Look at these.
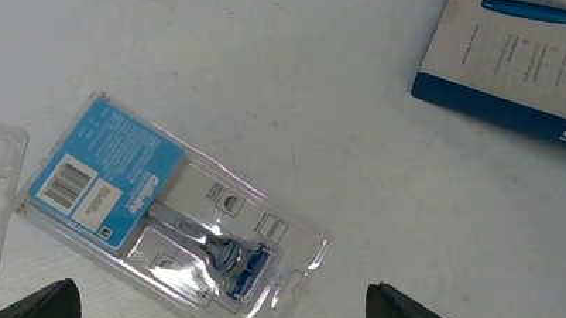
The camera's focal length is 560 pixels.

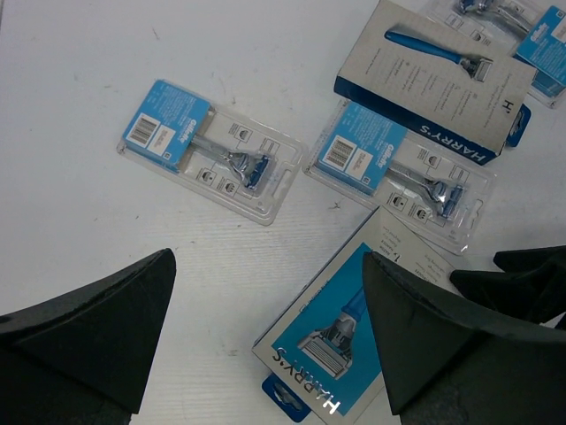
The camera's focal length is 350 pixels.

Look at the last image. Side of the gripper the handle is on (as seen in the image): right
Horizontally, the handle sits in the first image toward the right.
